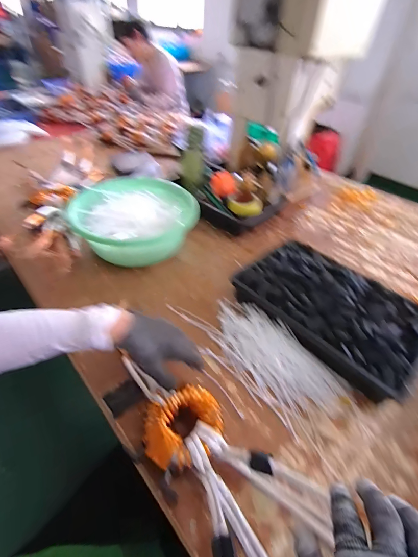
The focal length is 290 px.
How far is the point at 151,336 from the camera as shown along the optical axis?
0.41 m

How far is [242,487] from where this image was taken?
41.0cm

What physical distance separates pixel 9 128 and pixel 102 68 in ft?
2.80

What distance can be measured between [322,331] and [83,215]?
61.6cm

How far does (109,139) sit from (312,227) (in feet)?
3.30

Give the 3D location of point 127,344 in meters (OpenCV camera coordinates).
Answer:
(-0.106, 0.085, 0.381)

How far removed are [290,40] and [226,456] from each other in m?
0.94

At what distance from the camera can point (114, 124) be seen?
131.6 centimetres

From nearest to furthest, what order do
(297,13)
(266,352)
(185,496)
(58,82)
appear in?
1. (185,496)
2. (266,352)
3. (297,13)
4. (58,82)

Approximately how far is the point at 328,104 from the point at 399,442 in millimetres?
899

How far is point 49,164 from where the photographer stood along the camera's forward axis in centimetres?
109.1

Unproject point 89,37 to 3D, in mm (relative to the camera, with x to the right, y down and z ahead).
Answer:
(-660, -1335, 1505)

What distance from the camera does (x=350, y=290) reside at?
60.6cm

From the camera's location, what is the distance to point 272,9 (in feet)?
2.37

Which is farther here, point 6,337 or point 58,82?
point 58,82

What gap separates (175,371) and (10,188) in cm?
92.4

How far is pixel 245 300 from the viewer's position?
62.1cm

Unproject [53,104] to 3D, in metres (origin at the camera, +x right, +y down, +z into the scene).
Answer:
(-0.856, -0.960, 1.525)

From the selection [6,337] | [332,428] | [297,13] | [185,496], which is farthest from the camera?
[297,13]

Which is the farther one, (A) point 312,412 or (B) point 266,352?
(B) point 266,352

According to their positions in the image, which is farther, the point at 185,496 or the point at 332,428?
the point at 332,428

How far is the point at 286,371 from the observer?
1.731 feet

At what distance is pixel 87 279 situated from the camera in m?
0.73
